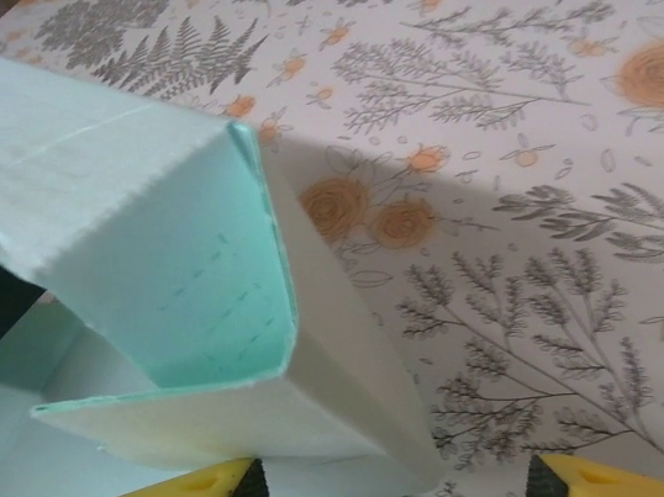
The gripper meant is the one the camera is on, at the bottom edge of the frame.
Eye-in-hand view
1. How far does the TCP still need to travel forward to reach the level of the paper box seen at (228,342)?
About 10 mm.
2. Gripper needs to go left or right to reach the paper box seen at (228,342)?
Left.
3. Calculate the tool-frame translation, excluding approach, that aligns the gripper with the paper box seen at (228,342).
32 mm to the left and 25 mm up.
